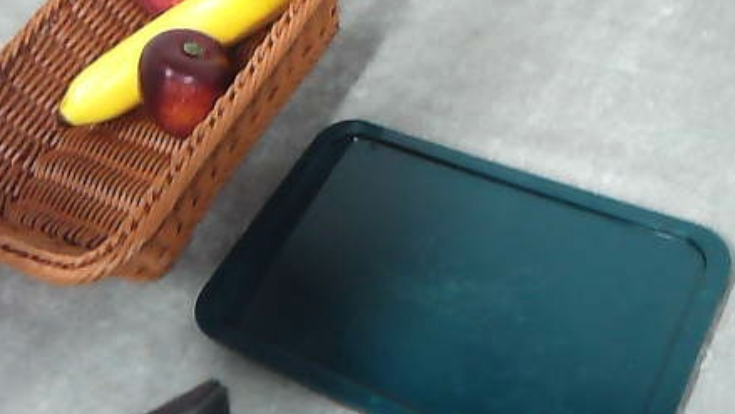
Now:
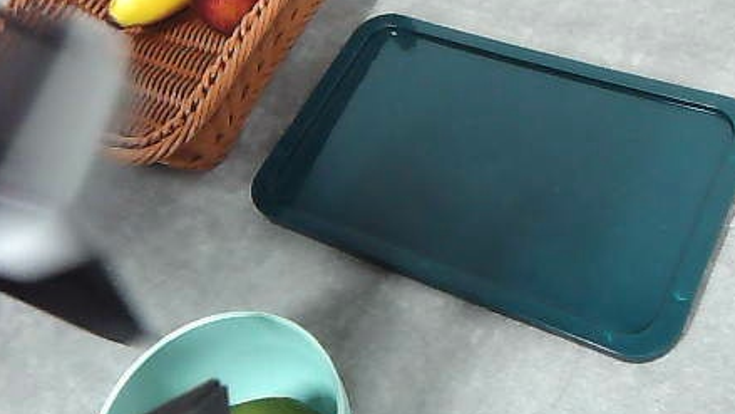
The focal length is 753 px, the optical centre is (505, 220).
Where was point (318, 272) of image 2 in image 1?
[261, 402]
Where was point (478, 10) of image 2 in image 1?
[445, 118]
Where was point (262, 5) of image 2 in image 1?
[216, 115]
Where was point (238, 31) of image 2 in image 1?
[189, 141]
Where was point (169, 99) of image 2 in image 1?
[118, 203]
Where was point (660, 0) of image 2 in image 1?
[632, 116]
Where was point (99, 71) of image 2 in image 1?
moved
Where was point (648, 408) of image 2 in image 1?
out of view
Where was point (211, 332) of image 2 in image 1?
out of view
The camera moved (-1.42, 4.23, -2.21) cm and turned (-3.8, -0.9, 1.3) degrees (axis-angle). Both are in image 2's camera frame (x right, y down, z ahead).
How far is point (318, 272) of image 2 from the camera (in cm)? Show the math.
Match in image 1: (261, 402)
Lens distortion: small
With the camera's turn undone = (261, 402) rotated by (3.8, 0.9, -1.3) degrees = (281, 354)
Disparity in y = 354 - 272 = 82 px
Pixels from centre = 354 - 220 = 134 px
Depth = (focal length * move down - pixels from centre * move ahead) / disparity = (753 * 4.23 - 134 * (-2.21)) / 82 = (3185.19 - (-296.14)) / 82 = 3481.33 / 82 = 42.5 cm
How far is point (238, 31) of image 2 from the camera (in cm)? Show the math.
Match in image 1: (189, 141)
Lens distortion: small
With the camera's turn undone = (189, 141) rotated by (3.8, 0.9, -1.3) degrees = (198, 98)
Disparity in y = 98 - 31 = 67 px
Pixels from centre = 98 - 220 = -122 px
Depth = (focal length * move down - pixels from centre * move ahead) / disparity = (753 * 4.23 - (-122) * (-2.21)) / 67 = (3185.19 - 269.62) / 67 = 2915.57 / 67 = 43.5 cm
